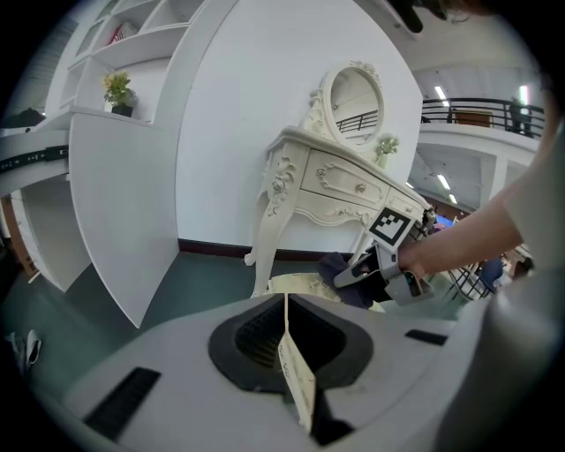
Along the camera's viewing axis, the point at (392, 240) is 6.6 in out.
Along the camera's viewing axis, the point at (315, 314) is 2.8 in out.
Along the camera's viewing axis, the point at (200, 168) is 25.4 in out.
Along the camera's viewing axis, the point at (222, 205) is 30.2 in out.
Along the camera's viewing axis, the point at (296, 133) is 11.6 in out.
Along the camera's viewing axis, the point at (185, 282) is 24.2 in out.
